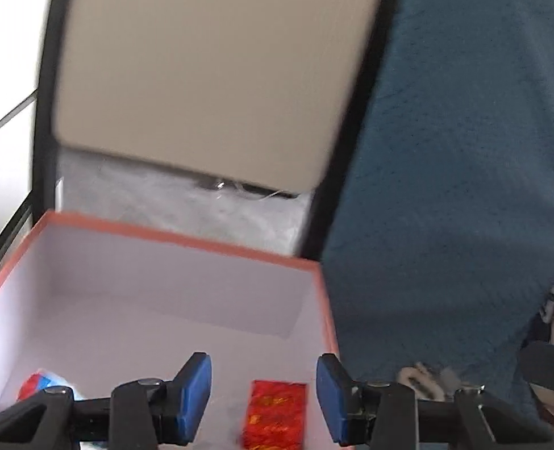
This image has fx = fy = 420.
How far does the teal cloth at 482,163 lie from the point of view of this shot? about 438 millimeters
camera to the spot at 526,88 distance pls about 403 millimeters
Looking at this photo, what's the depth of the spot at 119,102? about 420 millimeters
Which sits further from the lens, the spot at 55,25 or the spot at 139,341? the spot at 139,341
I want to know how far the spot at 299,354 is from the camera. about 464 millimeters
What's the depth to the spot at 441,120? about 414 millimeters
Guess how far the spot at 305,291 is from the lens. about 483 millimeters
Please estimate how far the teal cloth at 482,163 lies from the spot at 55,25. about 478 millimeters
